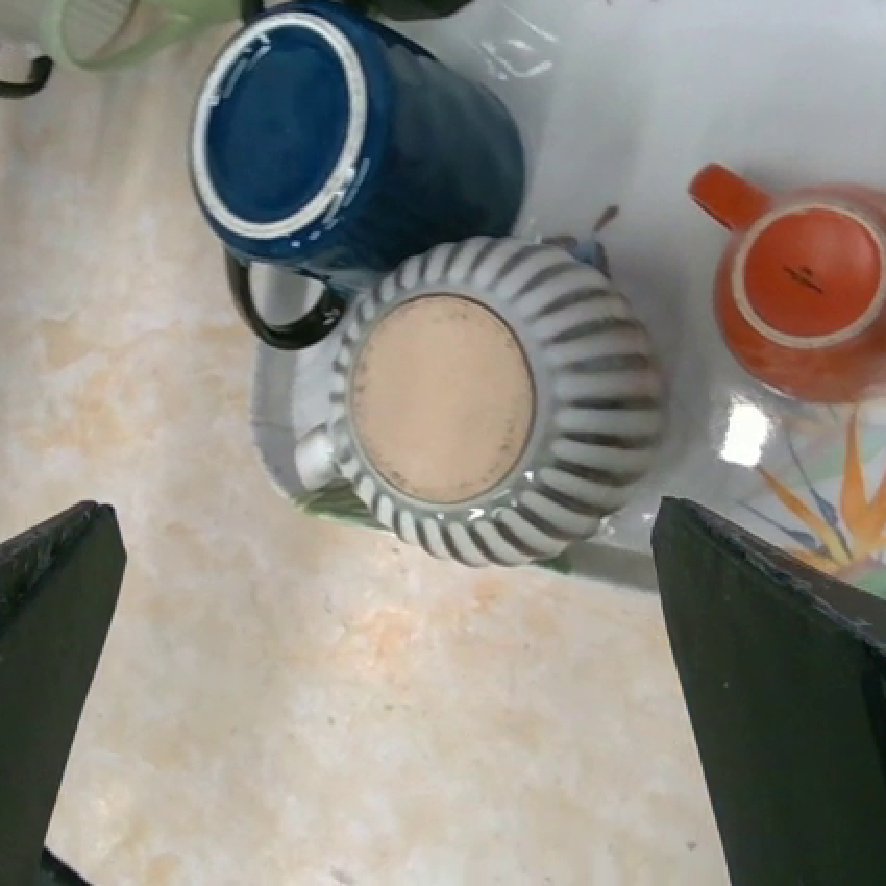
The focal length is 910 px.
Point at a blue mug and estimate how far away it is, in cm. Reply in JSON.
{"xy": [355, 151], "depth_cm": 25.9}
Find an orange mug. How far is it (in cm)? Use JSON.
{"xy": [834, 290], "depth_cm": 22.5}
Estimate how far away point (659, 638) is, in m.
0.301
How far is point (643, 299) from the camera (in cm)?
30.4
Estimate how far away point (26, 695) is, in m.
0.111
